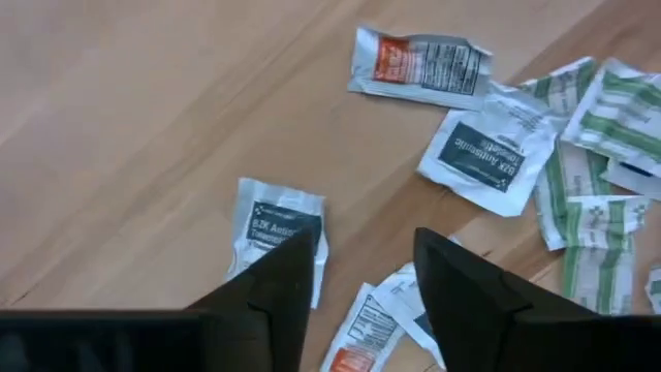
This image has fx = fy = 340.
**Question:** If I jog the gripper right, will it be heading toward the green-and-white strip packet at [614, 127]? Answer in JSON.
**Answer:** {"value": true}

**Question:** Is the gripper to the right or left of the white-and-green strip packet at [574, 166] in the image? Answer in JSON.
**Answer:** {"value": "left"}

**Question:** Should the gripper move down or up in the image to line up with the white-and-green strip packet at [574, 166]? Answer in JSON.
**Answer:** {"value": "up"}

